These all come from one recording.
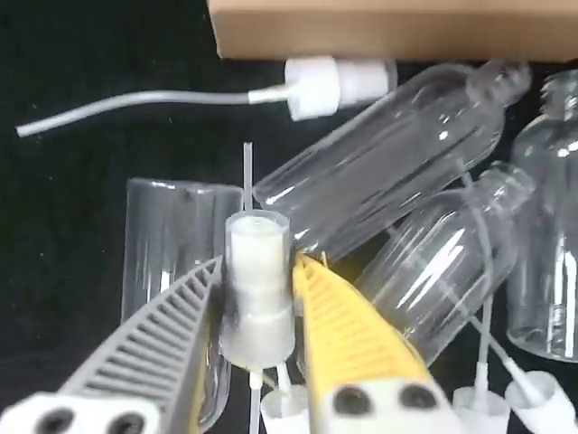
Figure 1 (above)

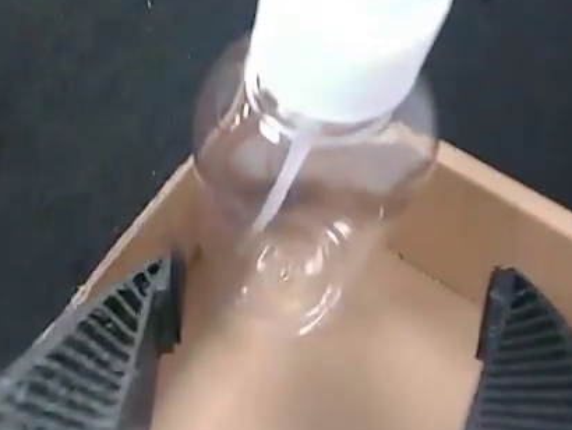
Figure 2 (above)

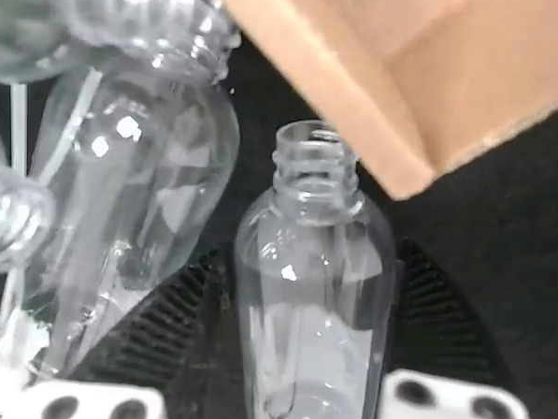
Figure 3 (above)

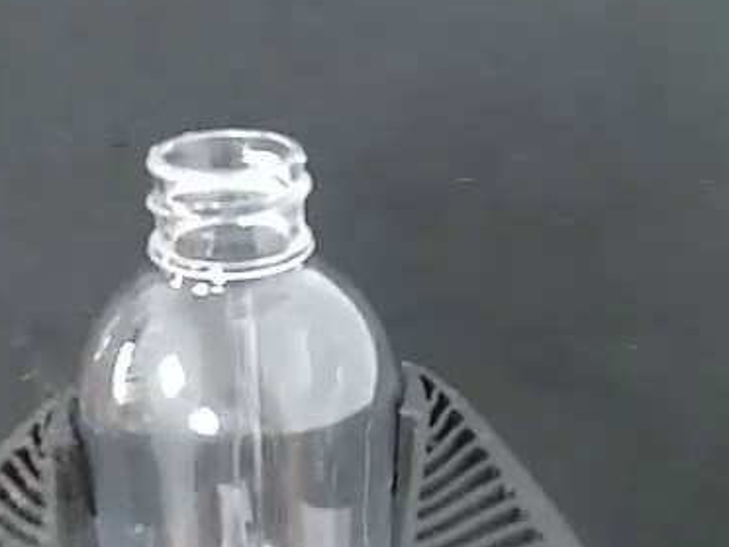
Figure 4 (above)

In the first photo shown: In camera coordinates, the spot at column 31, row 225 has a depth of 191 millimetres.
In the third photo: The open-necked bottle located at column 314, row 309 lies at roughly 108 millimetres from the camera.
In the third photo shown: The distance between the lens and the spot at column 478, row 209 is 121 millimetres.
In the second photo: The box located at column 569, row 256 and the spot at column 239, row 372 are 86 millimetres apart.
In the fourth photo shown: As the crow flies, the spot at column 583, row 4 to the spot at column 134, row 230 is 162 millimetres.
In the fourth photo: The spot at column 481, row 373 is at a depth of 253 millimetres.
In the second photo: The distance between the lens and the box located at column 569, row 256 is 144 millimetres.
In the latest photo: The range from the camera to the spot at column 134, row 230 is 268 millimetres.
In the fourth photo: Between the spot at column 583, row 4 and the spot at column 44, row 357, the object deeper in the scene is the spot at column 583, row 4.
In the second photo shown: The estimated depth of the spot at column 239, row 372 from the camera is 172 millimetres.
